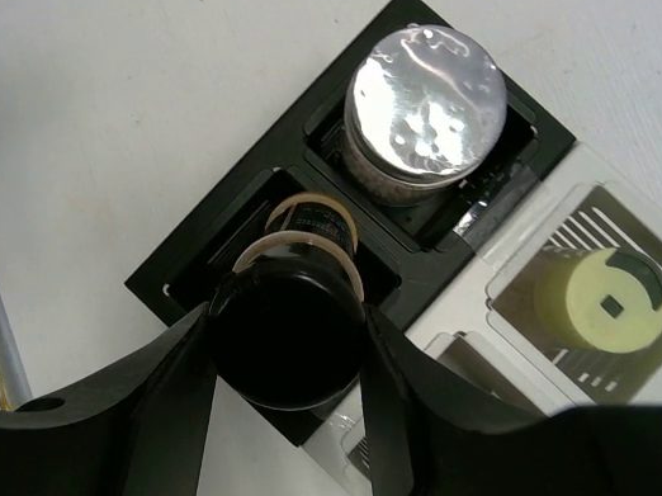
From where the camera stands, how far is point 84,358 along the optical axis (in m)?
0.340

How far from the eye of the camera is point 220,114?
1.171 feet

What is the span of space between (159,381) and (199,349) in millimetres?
31

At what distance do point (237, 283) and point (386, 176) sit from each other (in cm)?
8.5

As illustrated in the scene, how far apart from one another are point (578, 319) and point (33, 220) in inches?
13.78

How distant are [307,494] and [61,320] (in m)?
0.212

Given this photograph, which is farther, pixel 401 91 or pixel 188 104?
pixel 188 104

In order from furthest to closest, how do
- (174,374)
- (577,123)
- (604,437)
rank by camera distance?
(577,123)
(174,374)
(604,437)

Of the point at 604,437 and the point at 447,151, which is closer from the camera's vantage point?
the point at 604,437

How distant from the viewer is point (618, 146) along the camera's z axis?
364 mm

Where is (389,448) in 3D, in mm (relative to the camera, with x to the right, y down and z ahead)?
(11, 37, 92)

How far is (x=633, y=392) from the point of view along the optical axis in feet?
0.724

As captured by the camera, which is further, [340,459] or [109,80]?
[109,80]

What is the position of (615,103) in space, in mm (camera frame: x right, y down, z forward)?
(205, -104, 366)

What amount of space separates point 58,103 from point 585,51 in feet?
1.263

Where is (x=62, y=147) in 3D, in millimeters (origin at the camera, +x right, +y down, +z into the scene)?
(-195, -73, 352)

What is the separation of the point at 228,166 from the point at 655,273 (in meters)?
0.262

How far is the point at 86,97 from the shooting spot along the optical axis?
1.165ft

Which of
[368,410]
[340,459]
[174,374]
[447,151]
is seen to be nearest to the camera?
[174,374]

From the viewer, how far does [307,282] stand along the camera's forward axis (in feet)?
0.425

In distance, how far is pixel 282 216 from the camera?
0.611 feet

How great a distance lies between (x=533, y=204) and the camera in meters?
0.227

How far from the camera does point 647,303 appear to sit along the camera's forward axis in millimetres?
221
